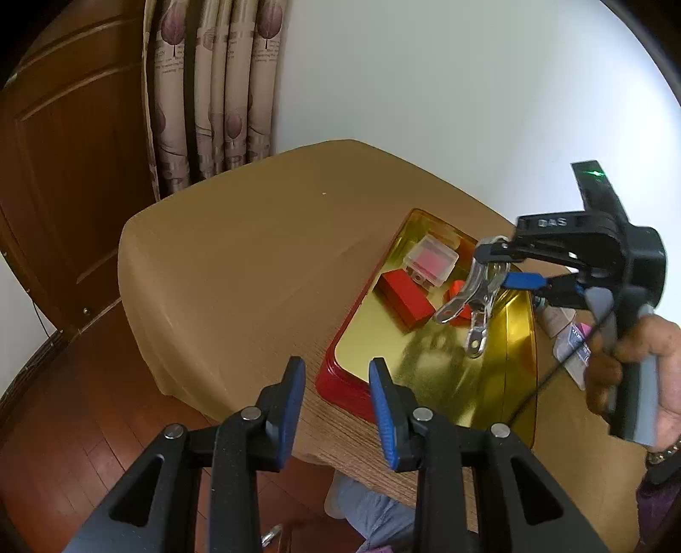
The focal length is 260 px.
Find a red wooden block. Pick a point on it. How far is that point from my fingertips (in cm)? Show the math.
Where the fingertips would meet: at (334, 360), depth ≈ 13.1 cm
Red wooden block: at (400, 290), depth ≈ 26.8 cm
Ahead = object depth - fingertip depth = 26.8 - 13.1 = 13.7 cm
Right of the fingertips ≈ 6.9 cm
Down from the fingertips ≈ -3.7 cm
Distance = √(ahead² + right² + down²) = √(13.7² + 6.9² + (-3.7)²) = 15.8 cm
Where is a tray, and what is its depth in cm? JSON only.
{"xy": [479, 392], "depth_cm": 22.1}
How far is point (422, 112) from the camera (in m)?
0.491
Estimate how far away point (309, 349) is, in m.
0.219
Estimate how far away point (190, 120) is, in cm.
53.7
